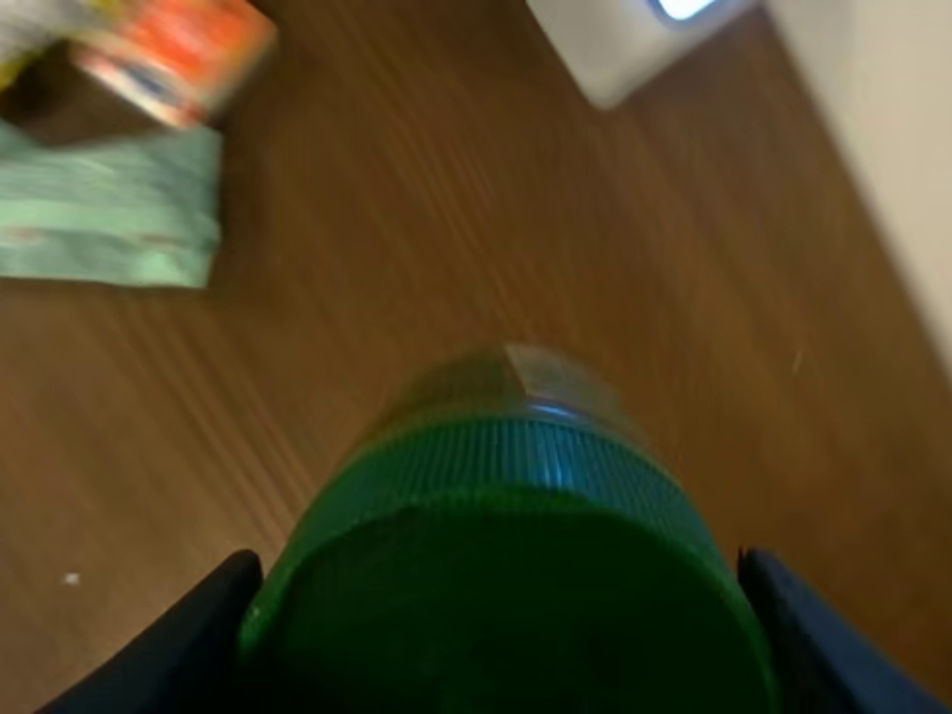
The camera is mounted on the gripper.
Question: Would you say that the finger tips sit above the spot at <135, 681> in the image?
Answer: Yes.

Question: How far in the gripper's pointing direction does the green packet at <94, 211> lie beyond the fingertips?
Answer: Along the gripper's pointing direction, the green packet at <94, 211> lies ahead of the fingertips by 216 millimetres.

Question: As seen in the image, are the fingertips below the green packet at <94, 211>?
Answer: Yes.

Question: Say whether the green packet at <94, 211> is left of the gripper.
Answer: yes

